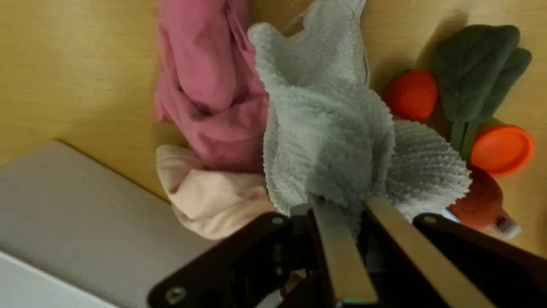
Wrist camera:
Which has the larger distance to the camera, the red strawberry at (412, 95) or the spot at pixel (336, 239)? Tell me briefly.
The red strawberry at (412, 95) lies farther out.
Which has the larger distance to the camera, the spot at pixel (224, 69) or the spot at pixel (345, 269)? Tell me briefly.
The spot at pixel (224, 69) lies farther out.
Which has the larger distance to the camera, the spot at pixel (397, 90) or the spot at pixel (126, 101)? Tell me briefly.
The spot at pixel (126, 101) lies farther out.
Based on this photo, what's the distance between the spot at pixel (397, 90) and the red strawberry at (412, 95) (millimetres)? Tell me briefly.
About 15 millimeters apart.
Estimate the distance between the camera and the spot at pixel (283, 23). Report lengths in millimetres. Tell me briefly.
Close to 295 millimeters.
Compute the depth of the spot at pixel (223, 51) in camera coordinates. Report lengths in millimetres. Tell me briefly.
About 269 millimeters from the camera.
